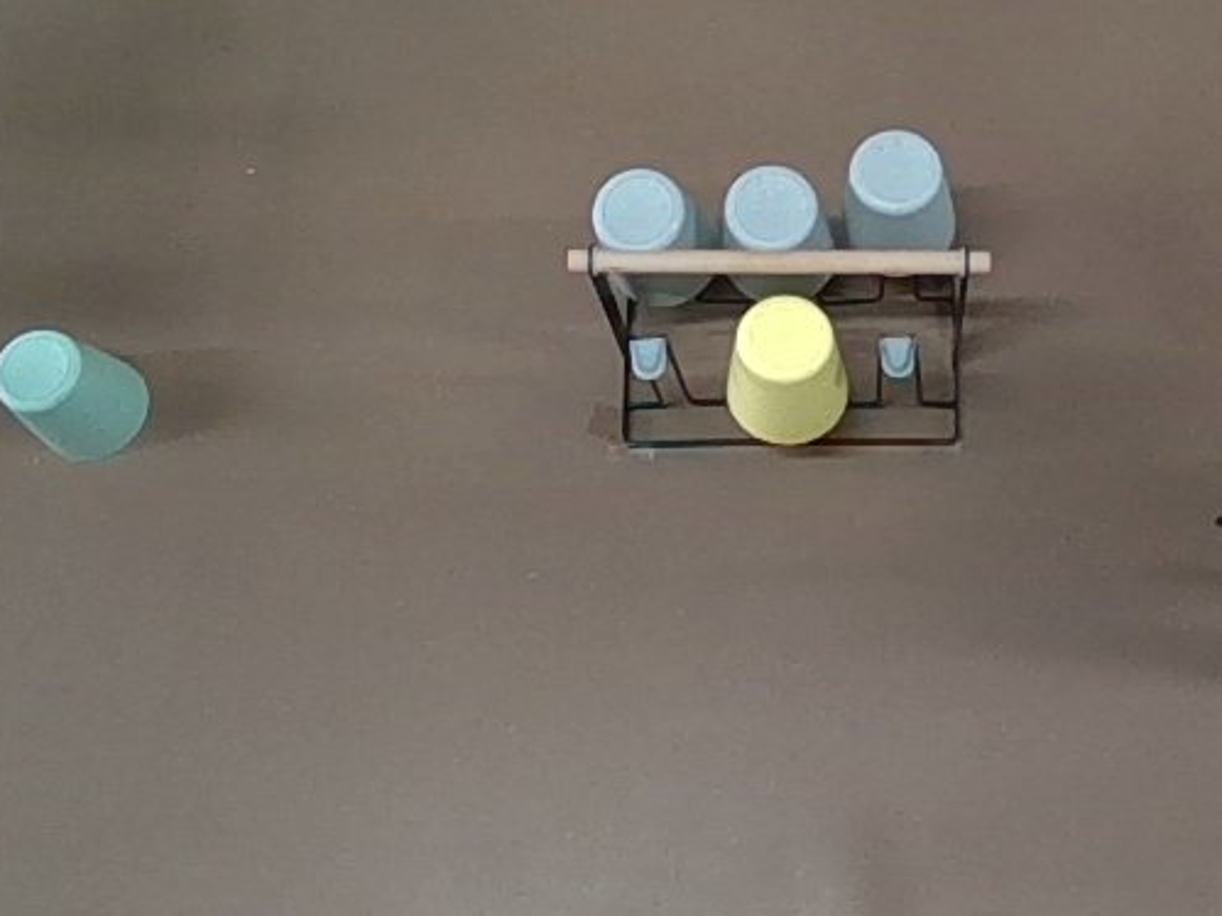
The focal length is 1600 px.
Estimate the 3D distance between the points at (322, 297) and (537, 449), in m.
0.20
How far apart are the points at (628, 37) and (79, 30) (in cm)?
41.9
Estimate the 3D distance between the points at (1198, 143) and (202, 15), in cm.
76.1
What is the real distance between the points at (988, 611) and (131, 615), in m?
0.57
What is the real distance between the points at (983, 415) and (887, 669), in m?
0.19
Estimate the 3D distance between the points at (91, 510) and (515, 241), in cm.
34.2
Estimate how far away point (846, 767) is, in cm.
103.7
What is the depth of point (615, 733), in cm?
104.4
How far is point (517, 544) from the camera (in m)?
1.08
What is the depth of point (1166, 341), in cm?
113.0
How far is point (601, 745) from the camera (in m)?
1.04
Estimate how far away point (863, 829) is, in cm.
102.4
